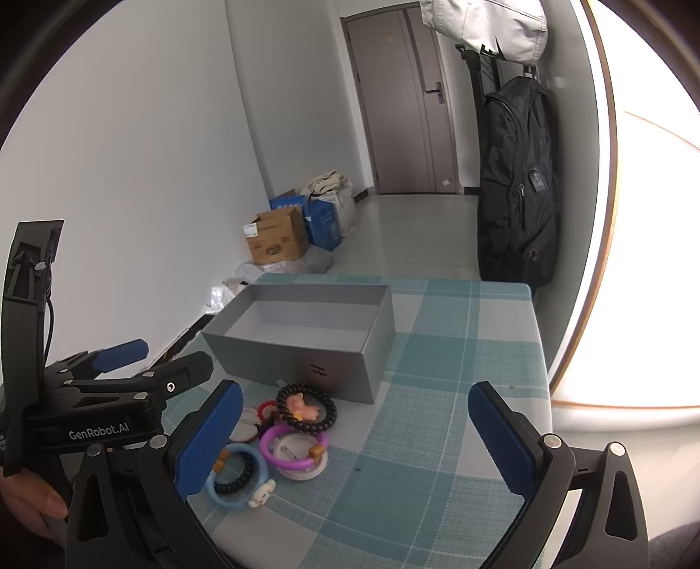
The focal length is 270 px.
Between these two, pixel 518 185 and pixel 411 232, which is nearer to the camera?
pixel 518 185

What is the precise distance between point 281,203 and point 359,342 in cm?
132.0

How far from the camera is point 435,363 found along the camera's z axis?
24.8cm

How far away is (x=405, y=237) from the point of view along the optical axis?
159.6 centimetres

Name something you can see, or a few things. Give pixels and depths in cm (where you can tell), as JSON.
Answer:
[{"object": "light blue ring", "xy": [260, 480]}, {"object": "black coil bracelet", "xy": [306, 409]}, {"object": "purple ring", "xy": [290, 440]}, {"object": "empty grey box", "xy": [306, 332], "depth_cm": 32.1}]

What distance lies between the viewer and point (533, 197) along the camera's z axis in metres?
0.365

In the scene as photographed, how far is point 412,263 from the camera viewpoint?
1314 mm

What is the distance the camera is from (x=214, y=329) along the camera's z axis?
0.270 meters

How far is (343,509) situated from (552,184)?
535 millimetres

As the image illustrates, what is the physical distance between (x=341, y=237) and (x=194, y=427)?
5.517ft

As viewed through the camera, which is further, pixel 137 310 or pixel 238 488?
pixel 137 310

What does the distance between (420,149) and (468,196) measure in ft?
2.035

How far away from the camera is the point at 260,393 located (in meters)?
0.254

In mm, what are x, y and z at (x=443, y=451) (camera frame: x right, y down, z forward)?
(65, 111, 173)

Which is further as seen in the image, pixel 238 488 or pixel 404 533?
pixel 238 488

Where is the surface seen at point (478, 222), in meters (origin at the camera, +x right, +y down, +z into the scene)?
(0.259, -0.173, 0.512)

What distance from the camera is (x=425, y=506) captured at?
0.141 metres

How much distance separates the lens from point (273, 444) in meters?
0.191
